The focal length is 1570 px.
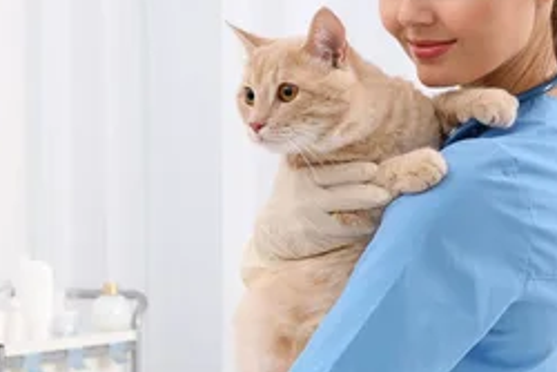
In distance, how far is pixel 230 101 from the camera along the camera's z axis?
3507 mm

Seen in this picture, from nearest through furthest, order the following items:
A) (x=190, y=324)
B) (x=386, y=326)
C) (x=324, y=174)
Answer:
(x=386, y=326), (x=324, y=174), (x=190, y=324)

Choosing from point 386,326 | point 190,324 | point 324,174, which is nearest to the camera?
point 386,326

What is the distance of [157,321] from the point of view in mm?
3575

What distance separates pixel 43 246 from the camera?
367 centimetres

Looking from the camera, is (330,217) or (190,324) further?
(190,324)

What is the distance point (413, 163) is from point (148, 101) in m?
2.50

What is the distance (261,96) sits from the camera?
1.34 meters

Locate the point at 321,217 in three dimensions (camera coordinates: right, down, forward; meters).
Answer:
(0.03, 0.02, 1.25)

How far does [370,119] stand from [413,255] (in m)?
0.24

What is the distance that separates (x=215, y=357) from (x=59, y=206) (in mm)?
511

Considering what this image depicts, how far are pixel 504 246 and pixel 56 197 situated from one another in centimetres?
264

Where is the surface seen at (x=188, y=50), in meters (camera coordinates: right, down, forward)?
(-0.20, -0.31, 3.57)

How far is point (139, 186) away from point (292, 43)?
2233 millimetres

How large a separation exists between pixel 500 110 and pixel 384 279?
0.18 m

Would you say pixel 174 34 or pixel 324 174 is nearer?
pixel 324 174

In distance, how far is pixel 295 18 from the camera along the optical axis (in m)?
3.36

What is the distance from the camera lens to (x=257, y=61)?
1376 mm

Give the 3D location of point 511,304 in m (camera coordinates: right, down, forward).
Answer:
(0.17, 0.08, 1.12)

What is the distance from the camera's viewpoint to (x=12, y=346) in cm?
289

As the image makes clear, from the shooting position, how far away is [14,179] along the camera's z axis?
3.67 m

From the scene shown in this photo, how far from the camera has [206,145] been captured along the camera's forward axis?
11.7 feet

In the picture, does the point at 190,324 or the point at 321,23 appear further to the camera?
the point at 190,324
